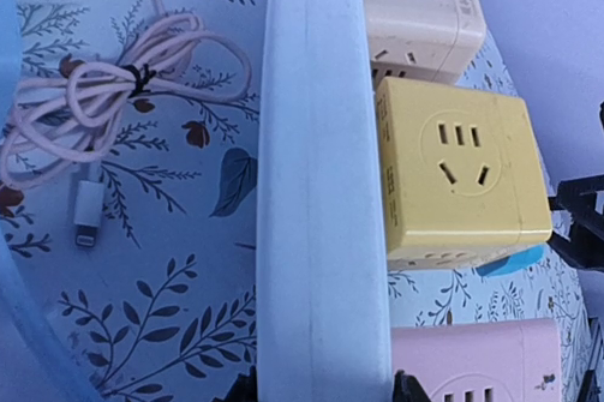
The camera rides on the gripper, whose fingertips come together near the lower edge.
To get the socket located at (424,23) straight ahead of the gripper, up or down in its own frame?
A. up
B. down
A
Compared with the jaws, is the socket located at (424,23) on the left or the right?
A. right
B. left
A
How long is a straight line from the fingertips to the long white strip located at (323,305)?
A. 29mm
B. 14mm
A
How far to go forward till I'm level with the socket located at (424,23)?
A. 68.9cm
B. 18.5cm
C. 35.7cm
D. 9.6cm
D
